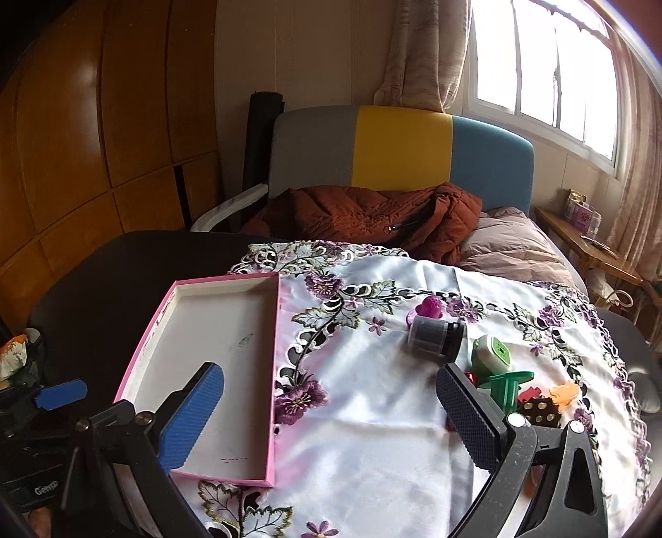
**Looking at this photo, is the spot at column 291, row 373 or the spot at column 198, row 472 farther from where the picture was taken?**
spot at column 291, row 373

**Of the spot at column 213, row 96 and the spot at column 339, row 253, which lies nearer to the camera?**
spot at column 339, row 253

**the depth at the spot at column 323, row 301? I need it in inches. Number only.**
15.3

**Looking at this photo, what's the depth of the spot at column 437, row 308? I need it in inches. Number only.**
12.6

**how far is the spot at column 198, row 472 from the spot at column 528, row 307 in real life
I need it in inches. Number only.**
21.8

**Give me the depth of the spot at column 528, row 307. I need it in inches. Number only.**
14.5

